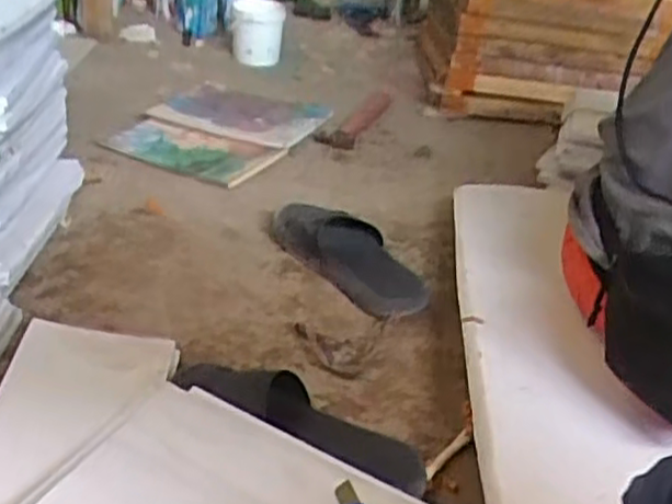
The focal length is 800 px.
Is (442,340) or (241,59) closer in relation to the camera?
(442,340)

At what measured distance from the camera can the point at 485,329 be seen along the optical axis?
90.2 centimetres

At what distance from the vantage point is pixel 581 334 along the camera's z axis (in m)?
0.892

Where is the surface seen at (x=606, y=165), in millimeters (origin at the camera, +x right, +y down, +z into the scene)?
(285, -90, 835)

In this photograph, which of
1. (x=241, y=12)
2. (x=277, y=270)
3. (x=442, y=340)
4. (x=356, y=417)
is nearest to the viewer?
(x=356, y=417)

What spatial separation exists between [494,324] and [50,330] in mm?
494

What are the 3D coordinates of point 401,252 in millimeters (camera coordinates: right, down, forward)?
(97, 1, 1182)

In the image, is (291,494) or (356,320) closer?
(291,494)

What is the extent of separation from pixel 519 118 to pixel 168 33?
90.4cm

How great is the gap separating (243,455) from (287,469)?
4.0cm

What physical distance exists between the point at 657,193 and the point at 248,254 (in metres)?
0.577

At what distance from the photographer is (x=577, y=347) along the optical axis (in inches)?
34.51

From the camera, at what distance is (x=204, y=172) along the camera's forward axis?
55.88 inches

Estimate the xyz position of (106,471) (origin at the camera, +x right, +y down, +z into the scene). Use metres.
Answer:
(-0.183, 0.176, 0.642)

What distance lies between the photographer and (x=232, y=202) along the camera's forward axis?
1.283 metres

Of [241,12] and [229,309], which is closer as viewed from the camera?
[229,309]

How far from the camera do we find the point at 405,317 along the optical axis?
3.392ft

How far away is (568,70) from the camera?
167.1 cm

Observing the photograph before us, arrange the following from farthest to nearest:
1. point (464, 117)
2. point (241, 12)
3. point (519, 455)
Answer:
point (241, 12)
point (464, 117)
point (519, 455)

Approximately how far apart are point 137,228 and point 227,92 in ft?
2.175

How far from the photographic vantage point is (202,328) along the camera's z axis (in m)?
0.970

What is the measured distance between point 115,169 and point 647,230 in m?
0.893

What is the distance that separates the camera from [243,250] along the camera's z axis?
1168 mm
